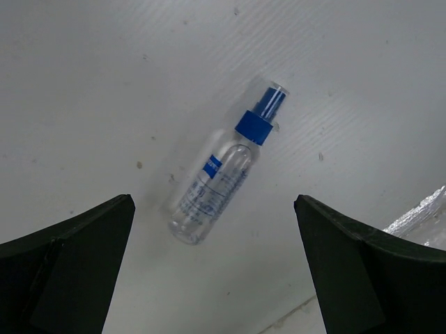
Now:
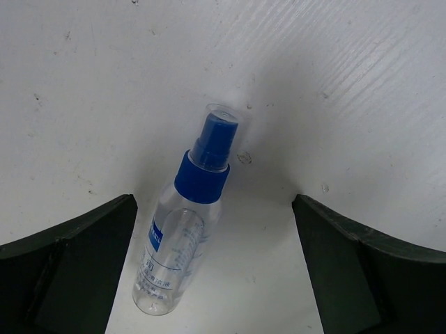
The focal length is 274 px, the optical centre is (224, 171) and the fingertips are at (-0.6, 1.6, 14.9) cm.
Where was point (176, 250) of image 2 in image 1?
[227, 177]
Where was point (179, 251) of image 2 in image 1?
[229, 178]
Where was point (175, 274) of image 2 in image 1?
[220, 200]
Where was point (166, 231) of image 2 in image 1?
[224, 161]
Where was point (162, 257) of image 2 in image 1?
[214, 183]
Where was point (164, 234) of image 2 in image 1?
[222, 164]
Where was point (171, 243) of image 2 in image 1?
[225, 171]
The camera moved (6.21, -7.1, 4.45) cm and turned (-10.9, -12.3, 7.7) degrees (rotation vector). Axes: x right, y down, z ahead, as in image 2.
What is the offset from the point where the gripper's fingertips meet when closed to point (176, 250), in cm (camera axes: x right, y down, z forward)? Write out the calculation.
In image 1: (227, 177)
Lens distortion: small
Corrected for the turn = (227, 177) rotated by (10.9, 12.3, -7.7) degrees = (285, 119)
Disparity in y = 119 - 250 = -131 px
Pixels from centre = 119 - 171 = -52 px
Depth = (focal length * move down - pixels from centre * move ahead) / disparity = (274 * (-7.1) - (-52) * 4.45) / (-131) = (-1945.4 - (-231.4)) / (-131) = -1714 / (-131) = 13.1 cm
Right of the camera = (x - centre x) * depth / focal length = (176 - 224) * 13.1 / 274 = -2.3 cm
Down from the camera = (y - centre y) * depth / focal length = (250 - 171) * 13.1 / 274 = 3.8 cm
From the fingertips = (right, down, depth) - fingertips = (-2.3, 3.8, 13.1) - (-0.6, 1.6, 14.9) = (-1.7, 2.2, -1.8) cm
Between the fingers? maybe
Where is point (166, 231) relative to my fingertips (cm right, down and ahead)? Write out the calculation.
In image 1: (224, 161)
Lens distortion: small
Corrected for the turn = (224, 161) rotated by (10.9, 12.3, -7.7) degrees = (279, 103)
Disparity in y = 103 - 231 = -128 px
Pixels from centre = 103 - 171 = -68 px
Depth = (focal length * move down - pixels from centre * move ahead) / disparity = (274 * (-7.1) - (-68) * 4.45) / (-128) = (-1945.4 - (-302.6)) / (-128) = -1642.8 / (-128) = 12.8 cm
Right of the camera = (x - centre x) * depth / focal length = (166 - 224) * 12.8 / 274 = -2.7 cm
Down from the camera = (y - centre y) * depth / focal length = (231 - 171) * 12.8 / 274 = 2.8 cm
From the fingertips = (right, down, depth) - fingertips = (-2.7, 2.8, 12.8) - (-0.6, 1.6, 14.9) = (-2.1, 1.2, -2.1) cm
Between the fingers? maybe
